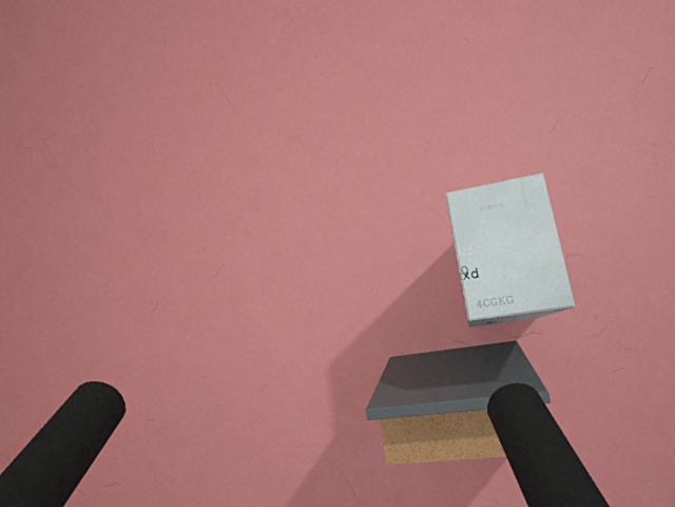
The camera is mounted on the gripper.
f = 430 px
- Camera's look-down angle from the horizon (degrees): 70
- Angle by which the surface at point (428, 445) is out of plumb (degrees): 90
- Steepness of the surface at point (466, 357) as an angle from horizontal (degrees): 76
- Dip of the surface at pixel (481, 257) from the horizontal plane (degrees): 0
